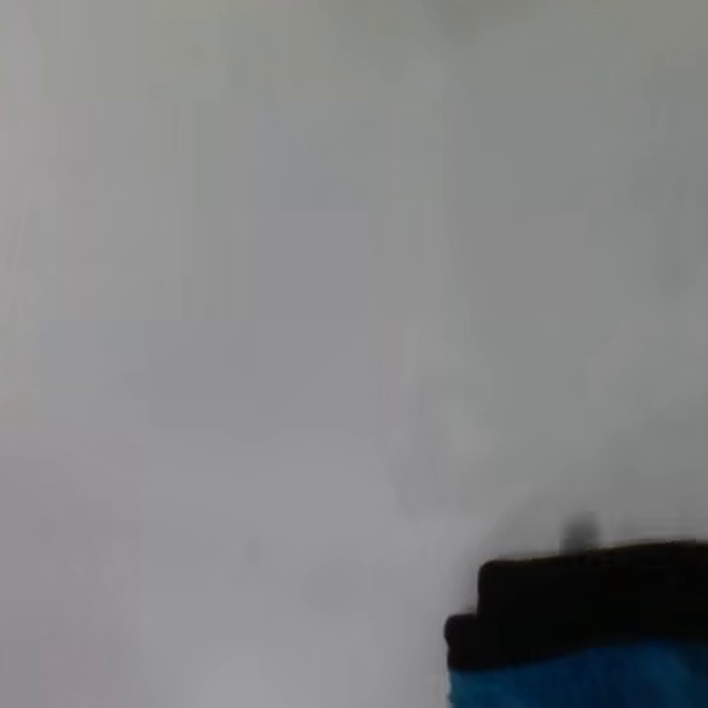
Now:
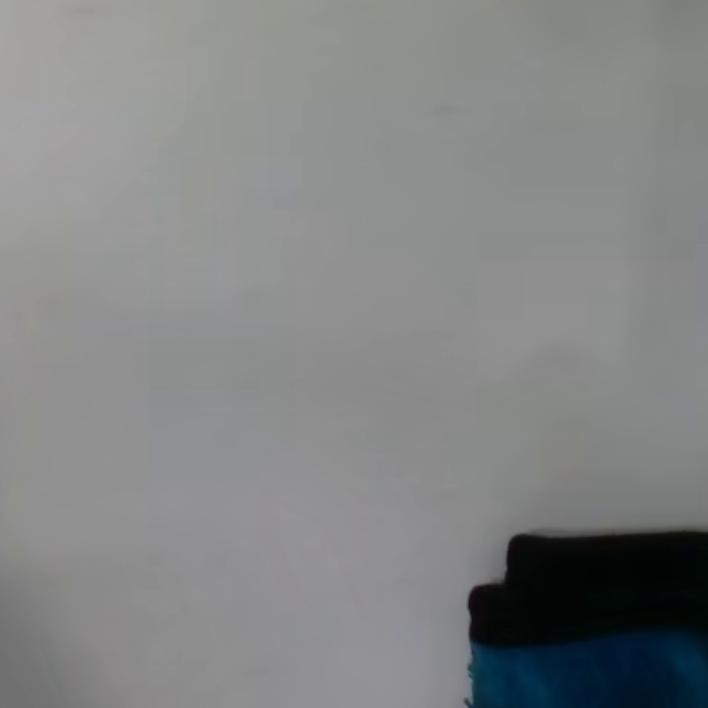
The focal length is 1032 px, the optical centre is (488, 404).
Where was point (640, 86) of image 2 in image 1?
[446, 132]
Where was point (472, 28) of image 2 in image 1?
[281, 94]
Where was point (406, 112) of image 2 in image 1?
[228, 179]
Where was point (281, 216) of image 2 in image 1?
[118, 292]
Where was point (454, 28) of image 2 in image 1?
[263, 96]
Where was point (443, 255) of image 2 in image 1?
[282, 312]
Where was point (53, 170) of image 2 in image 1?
out of view
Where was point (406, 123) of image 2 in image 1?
[229, 191]
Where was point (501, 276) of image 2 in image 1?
[341, 325]
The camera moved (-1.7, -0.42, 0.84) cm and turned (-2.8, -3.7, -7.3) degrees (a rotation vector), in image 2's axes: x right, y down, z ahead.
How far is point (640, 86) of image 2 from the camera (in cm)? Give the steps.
Match in image 1: (446, 132)
Lens distortion: small
Corrected for the turn = (446, 132) rotated by (2.8, 3.7, 7.3) degrees = (551, 78)
Parallax in x = 551 − 640 = -89 px
Pixels from centre = 551 − 488 = 63 px
Depth = (focal length × move right − pixels from centre × move ahead) ÷ parallax = (1032 × (-1.7) − 63 × 0.84) ÷ (-89) = (-1754.4 − 52.92) ÷ (-89) = -1807.32 ÷ (-89) = 20.3 cm
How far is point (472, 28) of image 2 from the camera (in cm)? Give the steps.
Match in image 1: (281, 94)
Lens distortion: small
Corrected for the turn = (281, 94) rotated by (2.8, 3.7, 7.3) degrees = (391, 22)
Parallax in x = 391 − 472 = -81 px
Pixels from centre = 391 − 488 = -97 px
Depth = (focal length × move right − pixels from centre × move ahead) ÷ parallax = (1032 × (-1.7) − (-97) × 0.84) ÷ (-81) = (-1754.4 − (-81.48)) ÷ (-81) = -1672.92 ÷ (-81) = 20.7 cm
